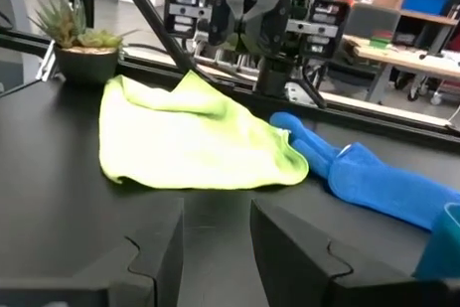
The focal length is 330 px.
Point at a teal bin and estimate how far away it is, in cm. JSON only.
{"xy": [454, 258], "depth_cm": 22.5}
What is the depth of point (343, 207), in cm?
33.8
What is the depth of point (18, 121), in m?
0.385
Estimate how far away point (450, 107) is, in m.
2.982
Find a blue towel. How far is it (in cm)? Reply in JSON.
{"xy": [383, 188], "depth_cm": 34.2}
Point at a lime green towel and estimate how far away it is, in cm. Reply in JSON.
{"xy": [185, 140], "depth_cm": 39.8}
